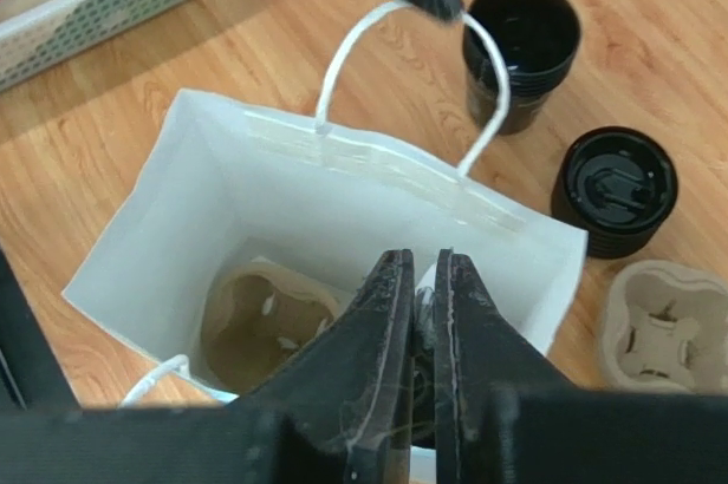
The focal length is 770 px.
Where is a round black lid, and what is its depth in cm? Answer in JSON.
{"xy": [617, 165], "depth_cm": 60.3}
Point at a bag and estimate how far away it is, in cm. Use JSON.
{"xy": [281, 189], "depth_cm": 44.3}
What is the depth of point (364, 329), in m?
0.100
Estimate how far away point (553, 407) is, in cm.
3.4
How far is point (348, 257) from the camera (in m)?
0.499
